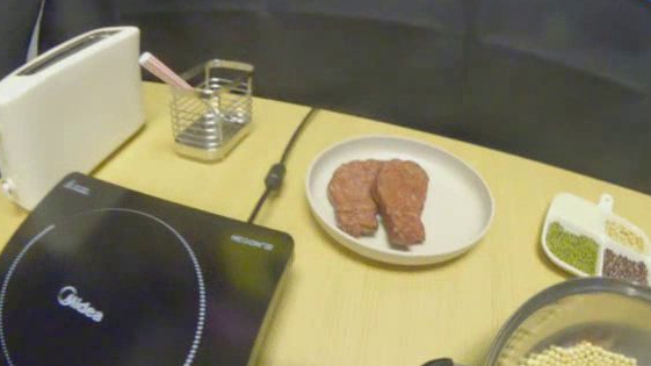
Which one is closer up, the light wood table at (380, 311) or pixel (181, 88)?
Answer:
the light wood table at (380, 311)
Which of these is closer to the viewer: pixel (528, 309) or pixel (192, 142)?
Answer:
Pretty sure it's pixel (528, 309).
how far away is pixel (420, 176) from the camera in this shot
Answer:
Roughly 43.8cm from the viewpoint.
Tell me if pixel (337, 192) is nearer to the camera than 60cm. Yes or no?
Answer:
Yes
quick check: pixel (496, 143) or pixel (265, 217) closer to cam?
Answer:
Pixel (265, 217) is the nearer one.
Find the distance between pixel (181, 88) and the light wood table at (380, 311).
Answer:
That's roughly 37.3cm.
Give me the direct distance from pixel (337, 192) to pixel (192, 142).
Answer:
Estimated: 21.9cm.
